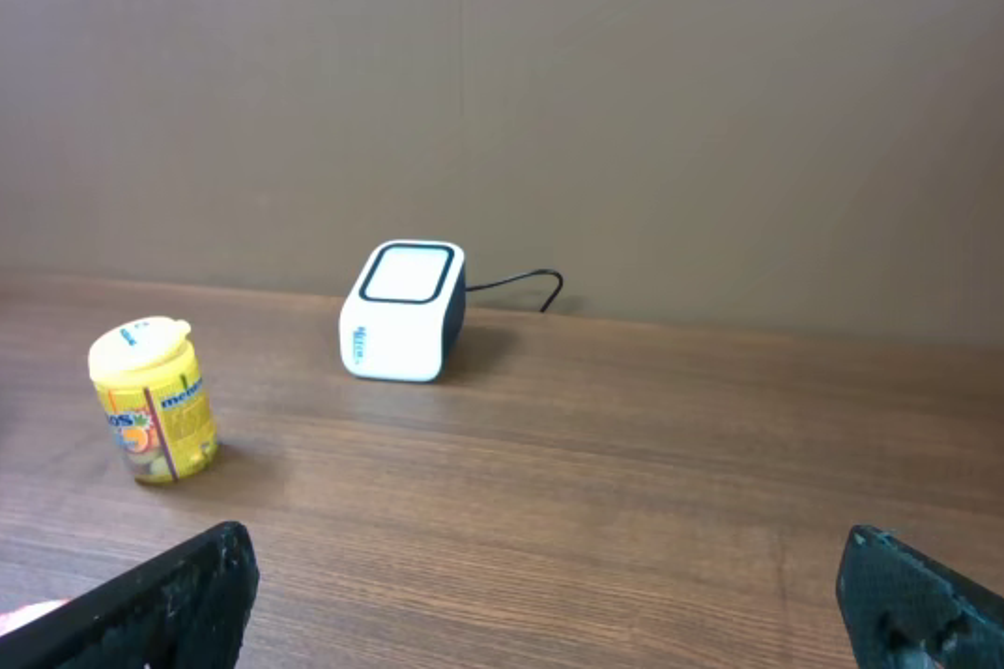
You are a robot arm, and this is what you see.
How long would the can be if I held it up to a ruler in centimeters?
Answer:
10.5
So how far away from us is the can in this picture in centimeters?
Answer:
36.2
